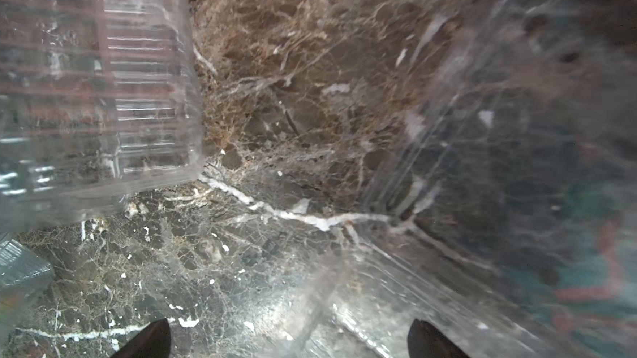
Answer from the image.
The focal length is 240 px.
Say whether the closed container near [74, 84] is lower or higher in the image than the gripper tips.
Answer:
higher
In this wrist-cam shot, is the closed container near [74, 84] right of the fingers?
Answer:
no
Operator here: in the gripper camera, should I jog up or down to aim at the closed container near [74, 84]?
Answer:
up
